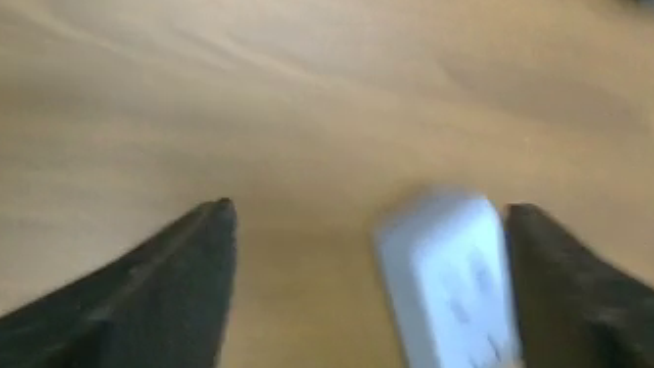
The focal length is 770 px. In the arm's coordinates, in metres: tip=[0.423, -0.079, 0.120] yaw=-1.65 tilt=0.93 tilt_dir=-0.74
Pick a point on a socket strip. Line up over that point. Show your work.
Socket strip: pixel (443, 290)
Going straight down, the gripper lands at: (155, 130)
Offset right in the image ≈ 0.101 m
Offset up in the image ≈ -0.073 m
Image right, in the arm's axes = (cos(yaw), sin(yaw)) = (cos(-1.65), sin(-1.65)) = (-0.079, -0.997)
Image up, in the arm's axes = (-sin(yaw), cos(yaw)) = (0.997, -0.079)
Move = offset right · image right + offset up · image up = 0.101 · (-0.079, -0.997) + (-0.073) · (0.997, -0.079) = (-0.081, -0.095) m
New position = tip + move = (0.423, -0.079) + (-0.081, -0.095) = (0.342, -0.174) m
Distance to move = √((-0.081)² + (-0.095)²) = 0.125 m
Already lined up (within 0.02 m)? 0.125 ≥ 0.02, so no
